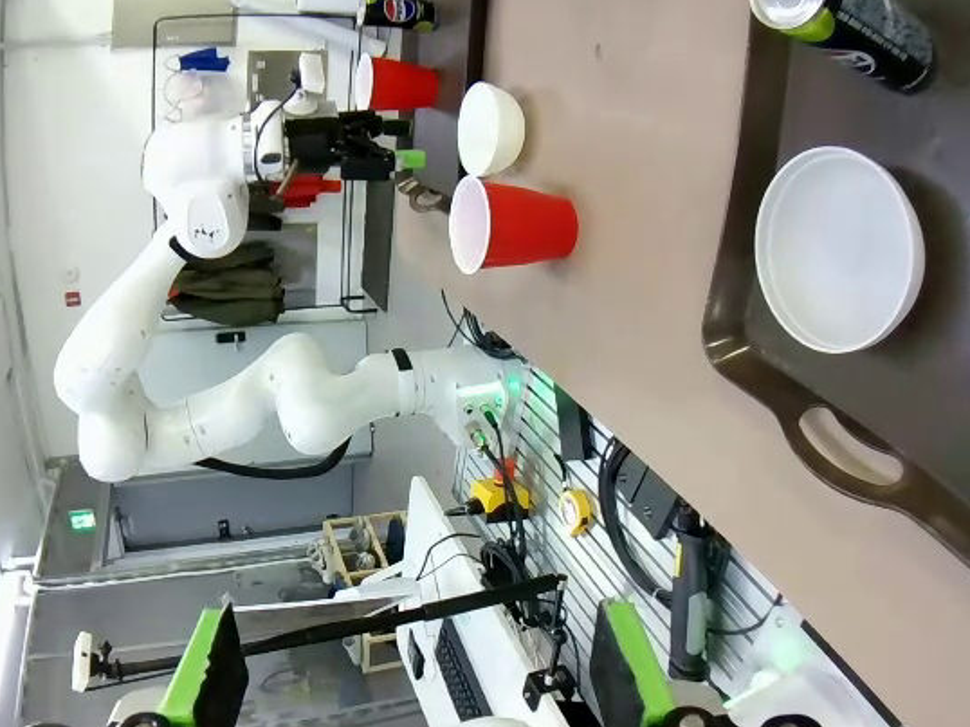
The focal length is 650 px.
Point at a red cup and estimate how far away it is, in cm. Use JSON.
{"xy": [503, 226], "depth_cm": 58.3}
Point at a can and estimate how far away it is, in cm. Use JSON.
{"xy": [864, 29], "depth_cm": 20.4}
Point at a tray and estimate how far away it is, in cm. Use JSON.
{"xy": [900, 397], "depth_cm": 30.4}
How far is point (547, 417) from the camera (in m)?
1.004
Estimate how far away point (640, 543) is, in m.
0.809
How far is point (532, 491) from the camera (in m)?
1.083
